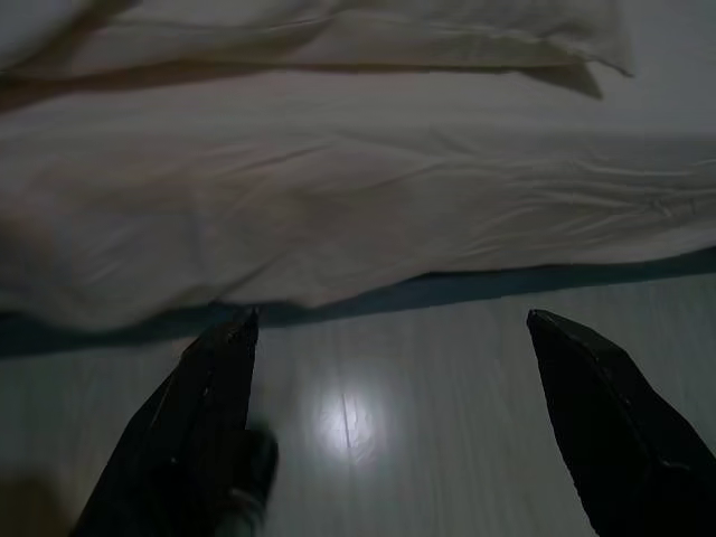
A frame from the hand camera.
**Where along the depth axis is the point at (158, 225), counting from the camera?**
0.311 metres

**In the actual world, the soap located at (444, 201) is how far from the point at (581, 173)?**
not in frame

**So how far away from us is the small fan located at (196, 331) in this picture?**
small fan not visible

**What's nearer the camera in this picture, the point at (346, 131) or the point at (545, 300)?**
the point at (346, 131)

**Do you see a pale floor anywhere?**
yep

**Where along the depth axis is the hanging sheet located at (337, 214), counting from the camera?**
0.347 metres

